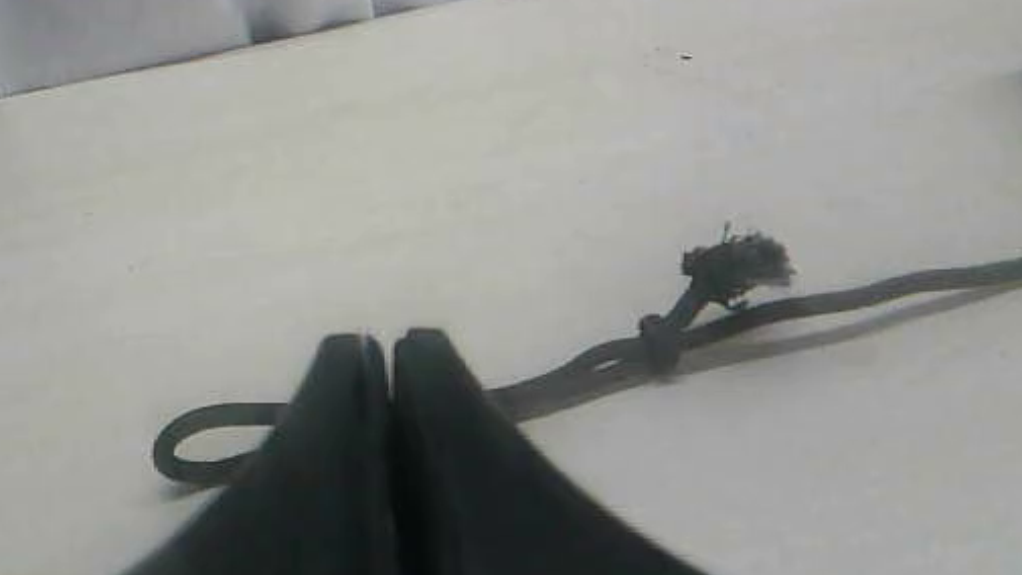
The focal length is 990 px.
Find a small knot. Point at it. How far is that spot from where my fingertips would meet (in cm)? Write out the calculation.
Where the fingertips would meet: pixel (394, 449), depth ≈ 12.0 cm
Small knot: pixel (660, 339), depth ≈ 37.4 cm
Forward = object depth − fingertip depth = 37.4 − 12.0 = 25.4 cm
Right of the fingertips ≈ 10.3 cm
Down from the fingertips ≈ 2.6 cm
Total distance = √(forward² + right² + down²) = √(25.4² + 10.3² + 2.6²) = 27.5 cm
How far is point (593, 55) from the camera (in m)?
0.579
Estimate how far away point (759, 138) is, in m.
0.477
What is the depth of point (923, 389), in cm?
34.0
